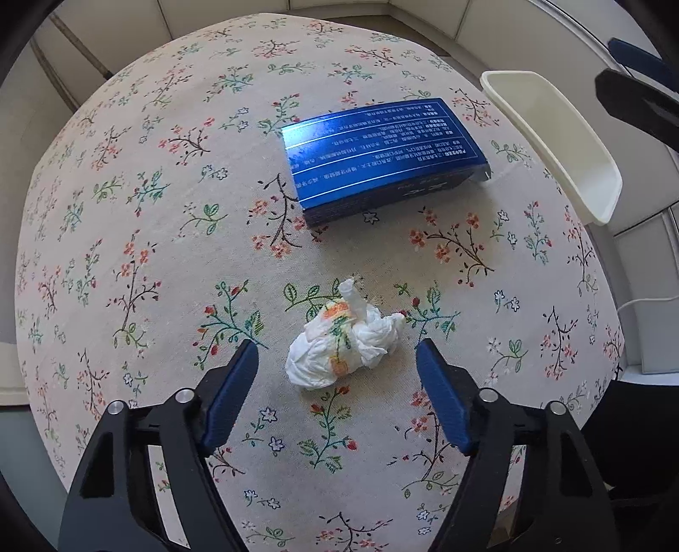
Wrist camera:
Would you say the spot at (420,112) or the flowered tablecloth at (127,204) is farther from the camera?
The flowered tablecloth at (127,204), I'd say.
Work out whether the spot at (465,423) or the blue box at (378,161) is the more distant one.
That would be the blue box at (378,161).
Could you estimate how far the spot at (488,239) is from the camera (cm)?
The spot at (488,239) sits about 15.3cm away.
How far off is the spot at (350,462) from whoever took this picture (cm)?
Maybe 12.0cm.
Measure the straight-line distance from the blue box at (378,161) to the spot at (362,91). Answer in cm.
It comes to 11.8cm.
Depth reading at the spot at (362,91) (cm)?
About 17.7cm.
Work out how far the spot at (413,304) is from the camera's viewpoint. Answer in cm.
About 14.1cm.
